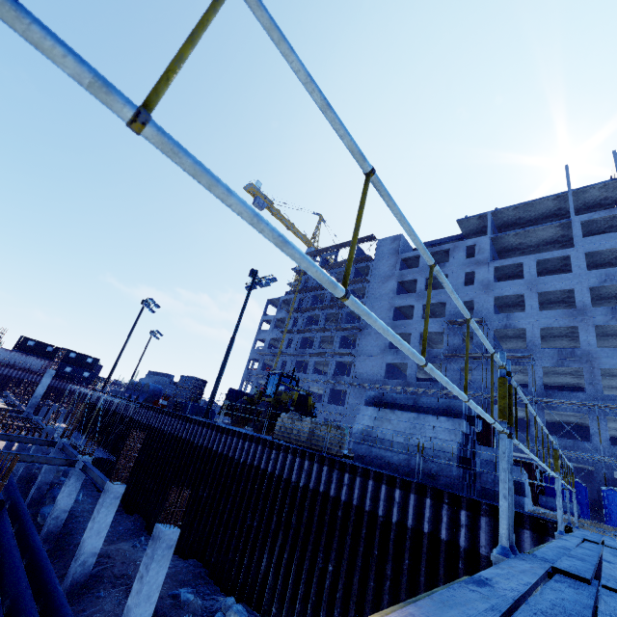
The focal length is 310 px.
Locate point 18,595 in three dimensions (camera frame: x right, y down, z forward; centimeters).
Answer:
(-908, 899, 967)

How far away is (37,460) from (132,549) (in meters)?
6.46

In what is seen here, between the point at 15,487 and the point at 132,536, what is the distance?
805 cm

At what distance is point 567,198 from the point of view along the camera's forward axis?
35438 mm

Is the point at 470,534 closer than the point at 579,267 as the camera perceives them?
Yes

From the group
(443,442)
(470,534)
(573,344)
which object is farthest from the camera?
(573,344)

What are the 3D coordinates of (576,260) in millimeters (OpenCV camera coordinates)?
(27048, -4807, 31078)

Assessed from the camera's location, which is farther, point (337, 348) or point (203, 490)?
point (337, 348)

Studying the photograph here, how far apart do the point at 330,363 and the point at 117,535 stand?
31.9m

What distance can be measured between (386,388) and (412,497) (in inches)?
1146

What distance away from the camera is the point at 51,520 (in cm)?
1527

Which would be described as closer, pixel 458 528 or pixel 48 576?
pixel 458 528

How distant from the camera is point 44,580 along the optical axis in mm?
10703

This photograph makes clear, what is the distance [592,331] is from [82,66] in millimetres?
37771

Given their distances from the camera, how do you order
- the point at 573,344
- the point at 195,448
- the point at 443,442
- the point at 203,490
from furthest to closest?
the point at 573,344
the point at 195,448
the point at 203,490
the point at 443,442

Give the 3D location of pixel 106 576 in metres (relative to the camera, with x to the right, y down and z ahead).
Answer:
(-8.43, 11.17, 12.88)

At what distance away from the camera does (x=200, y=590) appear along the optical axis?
40.5 feet

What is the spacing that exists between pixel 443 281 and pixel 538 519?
985 cm

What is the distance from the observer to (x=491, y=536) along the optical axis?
8281mm

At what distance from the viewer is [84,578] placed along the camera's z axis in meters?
12.1

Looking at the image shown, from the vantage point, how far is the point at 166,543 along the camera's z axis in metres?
9.78

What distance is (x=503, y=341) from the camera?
3644 cm

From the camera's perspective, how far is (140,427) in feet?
75.8
